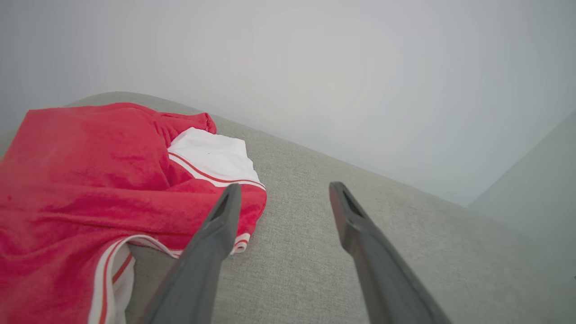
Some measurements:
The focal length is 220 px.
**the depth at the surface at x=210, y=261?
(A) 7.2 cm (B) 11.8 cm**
(A) 7.2 cm

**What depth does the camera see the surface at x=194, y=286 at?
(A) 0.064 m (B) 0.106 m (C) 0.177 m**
(A) 0.064 m

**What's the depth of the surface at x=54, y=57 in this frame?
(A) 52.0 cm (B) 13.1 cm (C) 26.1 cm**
(A) 52.0 cm

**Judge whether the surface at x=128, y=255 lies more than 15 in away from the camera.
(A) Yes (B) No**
(B) No

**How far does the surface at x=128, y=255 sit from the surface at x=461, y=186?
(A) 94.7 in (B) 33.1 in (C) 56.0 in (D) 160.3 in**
(B) 33.1 in

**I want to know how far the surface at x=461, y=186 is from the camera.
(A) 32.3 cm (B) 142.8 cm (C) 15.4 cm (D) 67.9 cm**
(D) 67.9 cm

